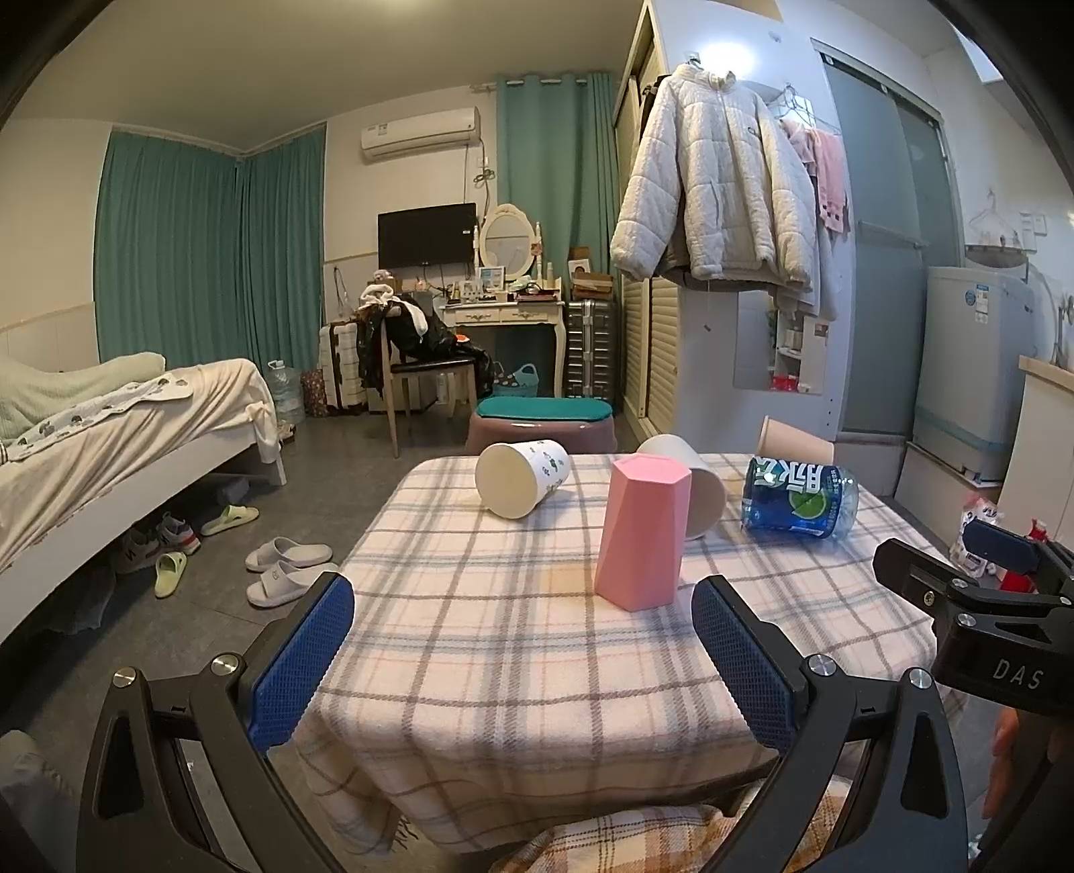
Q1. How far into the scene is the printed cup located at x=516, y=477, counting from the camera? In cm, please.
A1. Approx. 37 cm.

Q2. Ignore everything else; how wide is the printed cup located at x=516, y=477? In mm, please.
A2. Approx. 90 mm.

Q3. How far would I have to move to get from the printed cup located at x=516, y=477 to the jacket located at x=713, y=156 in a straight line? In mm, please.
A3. Approx. 1136 mm.

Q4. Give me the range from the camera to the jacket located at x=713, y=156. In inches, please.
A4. Approx. 33 in.

